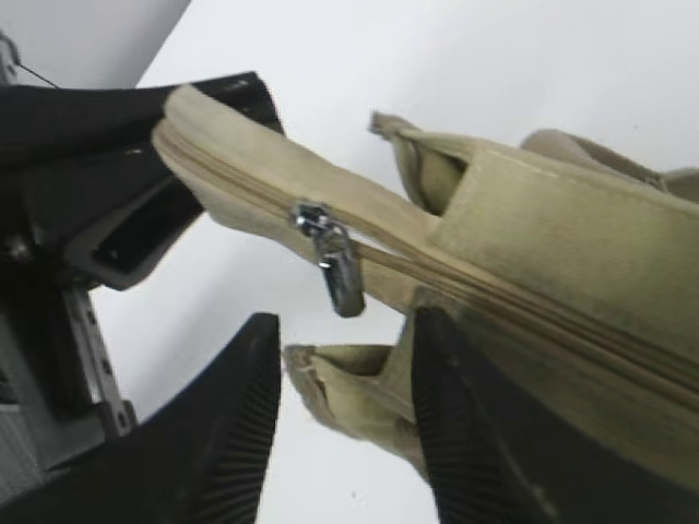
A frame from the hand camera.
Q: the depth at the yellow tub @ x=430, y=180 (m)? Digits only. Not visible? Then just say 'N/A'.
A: N/A
Q: The zipper @ x=437, y=278 is how far from the camera (m)? Digits only. Not visible? Then just say 'N/A'.
A: 0.140
Q: From this vantage point, how far off is the surface at x=272, y=467 (m)? Digits only.
A: 0.366
Q: The surface at x=580, y=294 or the surface at x=536, y=451: which one is farther away from the camera?
A: surface at x=580, y=294
